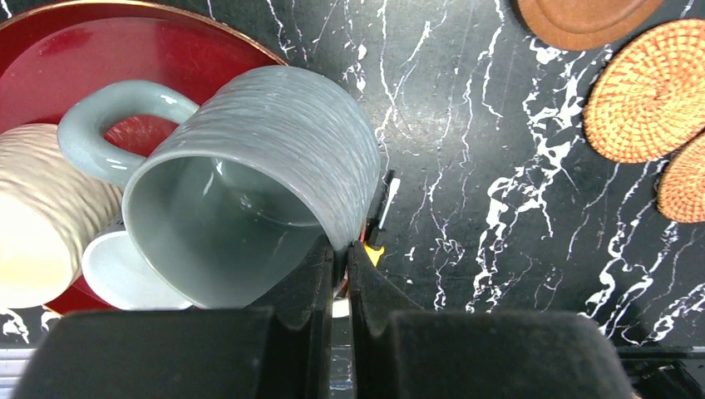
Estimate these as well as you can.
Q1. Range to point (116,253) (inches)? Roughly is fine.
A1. 8

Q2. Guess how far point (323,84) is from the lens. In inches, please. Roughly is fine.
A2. 6

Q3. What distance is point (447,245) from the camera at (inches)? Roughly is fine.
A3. 13

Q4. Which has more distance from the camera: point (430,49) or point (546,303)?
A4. point (546,303)

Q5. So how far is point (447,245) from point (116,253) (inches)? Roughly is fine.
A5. 10

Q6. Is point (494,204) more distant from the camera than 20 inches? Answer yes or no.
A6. No.

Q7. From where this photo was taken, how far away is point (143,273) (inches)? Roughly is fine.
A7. 9

